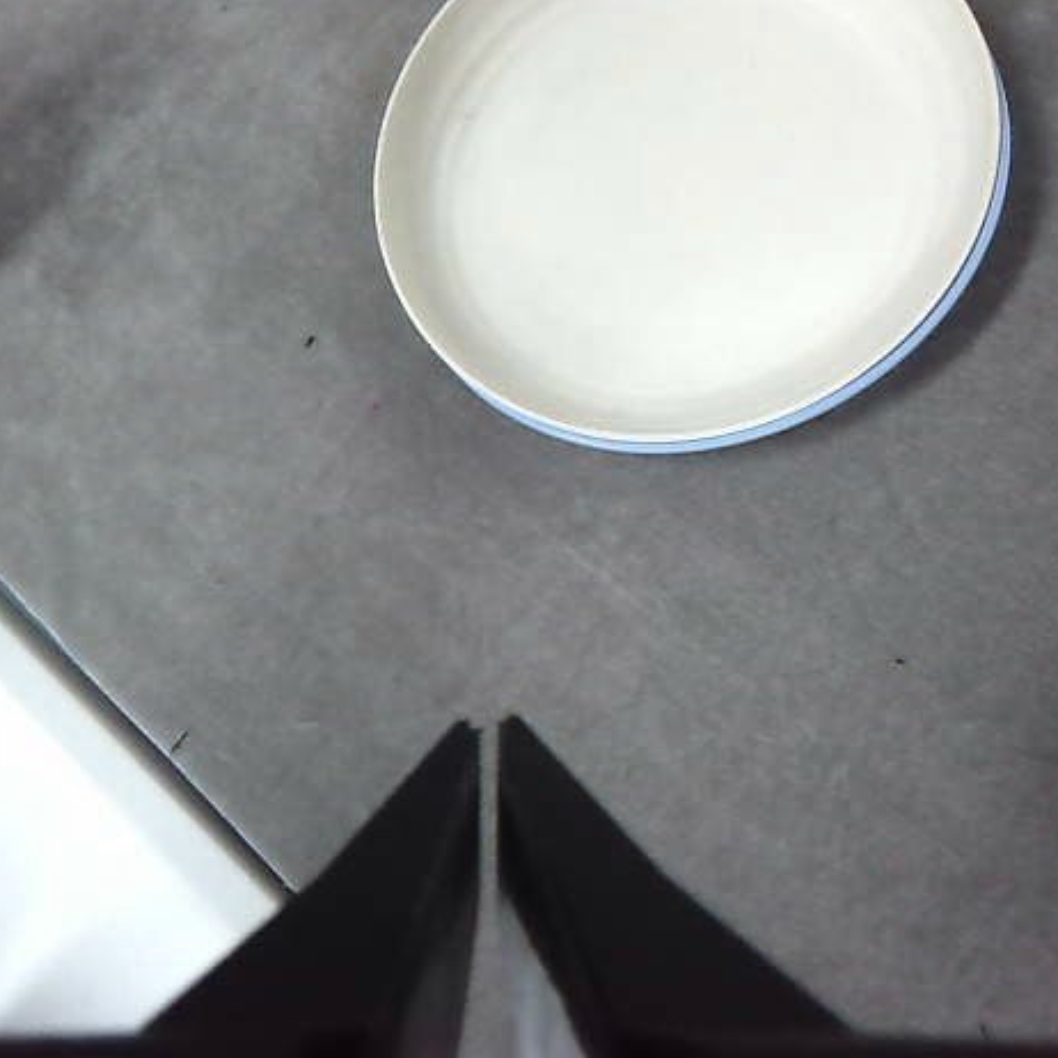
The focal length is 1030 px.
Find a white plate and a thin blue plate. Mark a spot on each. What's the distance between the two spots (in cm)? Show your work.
White plate: pixel (692, 188), depth: about 36.4 cm
Thin blue plate: pixel (830, 401), depth: about 31.0 cm
Gap in the image plane: about 8.6 cm
Depth gap = 36.4 - 31.0 = 5.4 cm
Distance = sqrt(gap in the image plane^2 + depth gap^2) = sqrt(8.6^2 + 5.4^2) = 10.2 cm
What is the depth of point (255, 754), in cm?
36.1
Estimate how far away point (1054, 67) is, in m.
0.340
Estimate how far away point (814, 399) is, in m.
0.309
